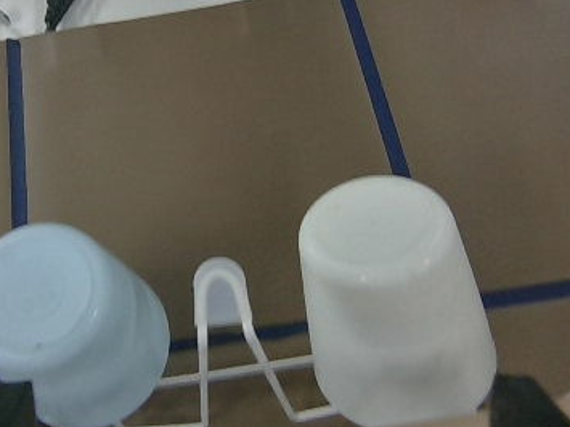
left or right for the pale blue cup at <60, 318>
Left
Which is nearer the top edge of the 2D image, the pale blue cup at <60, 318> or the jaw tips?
The pale blue cup at <60, 318>
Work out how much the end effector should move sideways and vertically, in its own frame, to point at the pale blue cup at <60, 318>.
Left by 6.4 centimetres, down by 2.4 centimetres
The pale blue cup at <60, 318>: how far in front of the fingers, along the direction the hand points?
10.9 centimetres
